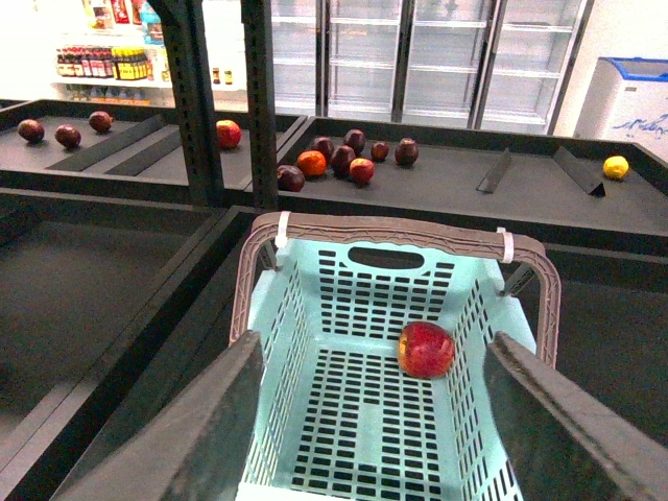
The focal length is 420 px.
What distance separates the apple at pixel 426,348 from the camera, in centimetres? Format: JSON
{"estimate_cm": 56.8}
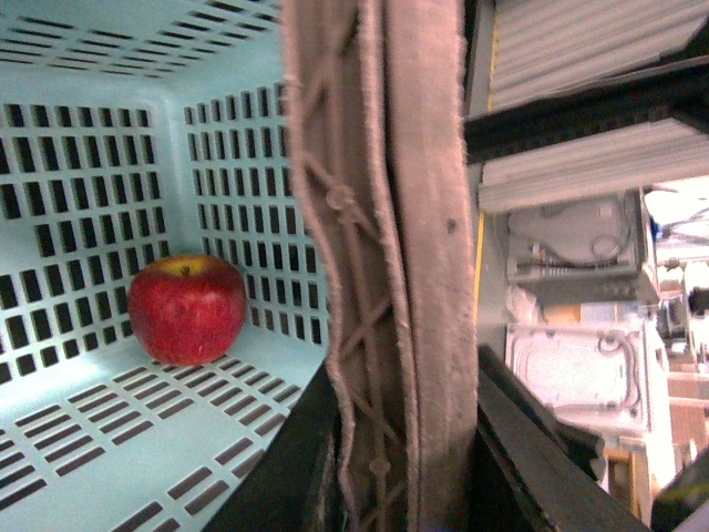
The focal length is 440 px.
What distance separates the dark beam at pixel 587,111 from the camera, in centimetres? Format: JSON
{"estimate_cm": 72.3}
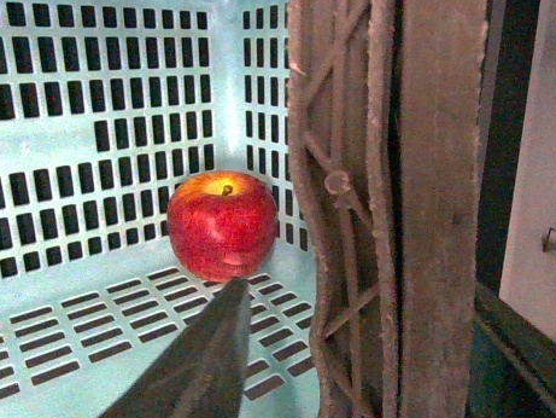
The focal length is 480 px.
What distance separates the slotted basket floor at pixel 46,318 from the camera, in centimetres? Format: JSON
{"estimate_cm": 31.9}
